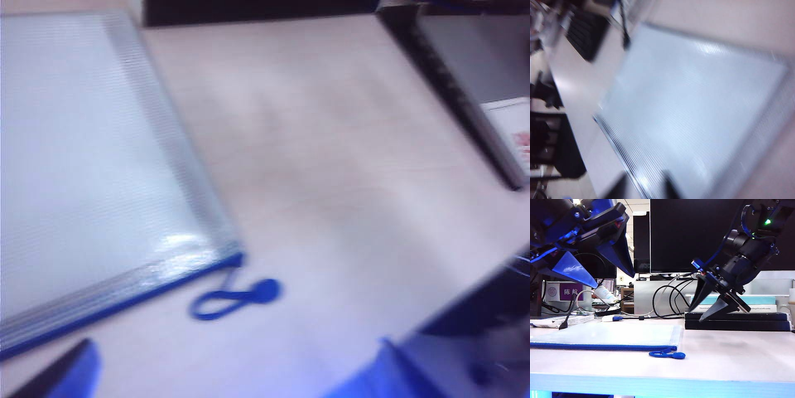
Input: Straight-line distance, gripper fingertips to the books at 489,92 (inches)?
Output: 17.6 inches.
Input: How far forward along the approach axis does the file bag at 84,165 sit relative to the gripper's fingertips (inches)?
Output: 6.6 inches.
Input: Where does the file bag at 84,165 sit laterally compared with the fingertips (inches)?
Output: Left 4.7 inches.
